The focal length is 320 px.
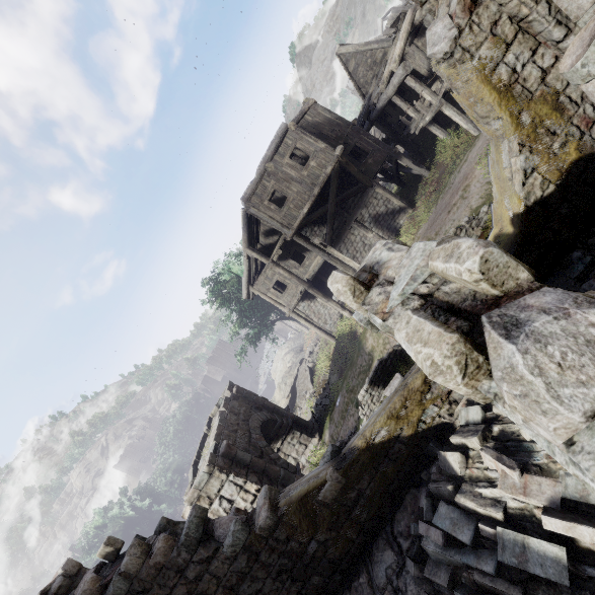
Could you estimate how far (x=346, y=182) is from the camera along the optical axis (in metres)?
18.6

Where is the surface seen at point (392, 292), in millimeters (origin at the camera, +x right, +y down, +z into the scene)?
(706, -41, 2367)

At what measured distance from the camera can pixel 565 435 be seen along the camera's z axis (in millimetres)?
1193

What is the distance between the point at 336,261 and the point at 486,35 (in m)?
14.5

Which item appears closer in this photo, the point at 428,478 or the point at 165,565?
the point at 428,478

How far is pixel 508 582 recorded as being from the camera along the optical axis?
13.2 ft

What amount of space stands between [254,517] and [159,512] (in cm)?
4887

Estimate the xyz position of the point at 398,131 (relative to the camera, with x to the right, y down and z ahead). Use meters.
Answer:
(6.54, -10.71, 20.34)

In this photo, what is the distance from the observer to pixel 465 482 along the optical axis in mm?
5062

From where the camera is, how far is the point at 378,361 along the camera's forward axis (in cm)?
1238

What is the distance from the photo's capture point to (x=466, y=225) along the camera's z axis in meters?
11.2

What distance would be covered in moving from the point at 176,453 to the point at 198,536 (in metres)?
67.5

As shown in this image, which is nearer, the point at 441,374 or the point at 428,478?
the point at 441,374

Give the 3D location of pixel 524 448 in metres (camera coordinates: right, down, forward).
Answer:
(3.34, 2.21, 4.72)

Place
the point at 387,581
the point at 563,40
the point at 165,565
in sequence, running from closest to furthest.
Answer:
the point at 563,40 → the point at 387,581 → the point at 165,565

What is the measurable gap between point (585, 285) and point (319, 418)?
56.1ft

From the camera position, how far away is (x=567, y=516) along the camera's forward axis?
151 inches

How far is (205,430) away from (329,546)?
37.9 ft

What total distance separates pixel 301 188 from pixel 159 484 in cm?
5704

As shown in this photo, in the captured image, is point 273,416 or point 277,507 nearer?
point 277,507

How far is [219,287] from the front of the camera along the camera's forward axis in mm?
32492

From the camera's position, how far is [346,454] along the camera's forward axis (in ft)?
22.9

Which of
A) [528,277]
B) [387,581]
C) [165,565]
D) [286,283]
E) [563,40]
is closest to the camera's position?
[528,277]
